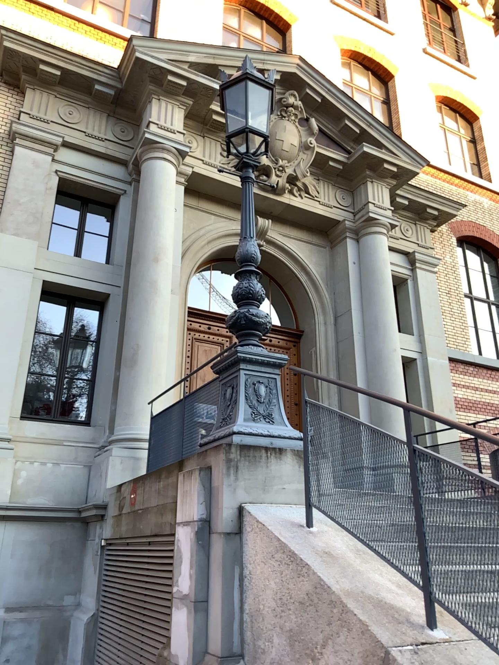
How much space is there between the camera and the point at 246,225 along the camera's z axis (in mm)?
4707

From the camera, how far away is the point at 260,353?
14.1 ft

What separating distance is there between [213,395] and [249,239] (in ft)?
4.48

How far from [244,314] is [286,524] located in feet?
5.96

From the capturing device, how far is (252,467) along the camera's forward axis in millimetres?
3701

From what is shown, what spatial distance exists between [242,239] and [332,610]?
302cm

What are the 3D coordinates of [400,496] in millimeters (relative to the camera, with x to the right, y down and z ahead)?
(745, 838, 2705)

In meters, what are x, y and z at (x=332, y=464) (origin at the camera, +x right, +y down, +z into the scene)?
(0.50, 0.83, 3.28)

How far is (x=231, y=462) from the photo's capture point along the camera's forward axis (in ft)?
12.1

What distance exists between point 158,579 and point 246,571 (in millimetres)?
1082

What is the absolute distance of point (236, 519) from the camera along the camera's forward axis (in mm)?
3480

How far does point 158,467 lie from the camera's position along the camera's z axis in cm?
471

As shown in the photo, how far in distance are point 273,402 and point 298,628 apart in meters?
1.68

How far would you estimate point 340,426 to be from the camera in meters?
3.28

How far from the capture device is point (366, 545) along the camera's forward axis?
9.59 ft

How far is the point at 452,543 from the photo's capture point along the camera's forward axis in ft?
7.58

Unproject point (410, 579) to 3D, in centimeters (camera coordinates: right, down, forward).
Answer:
(75, 117, 255)
